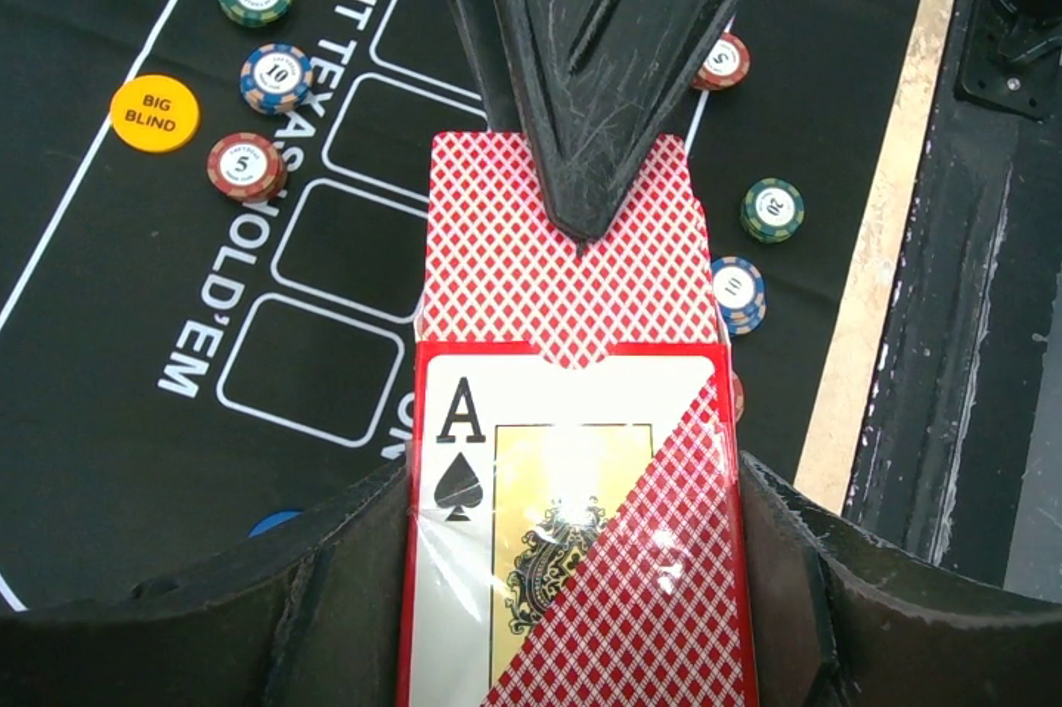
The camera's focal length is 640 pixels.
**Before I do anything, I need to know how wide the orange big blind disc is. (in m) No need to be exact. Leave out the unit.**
0.05

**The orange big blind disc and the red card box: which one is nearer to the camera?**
red card box

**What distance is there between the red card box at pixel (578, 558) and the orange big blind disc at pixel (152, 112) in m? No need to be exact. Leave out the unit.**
0.43

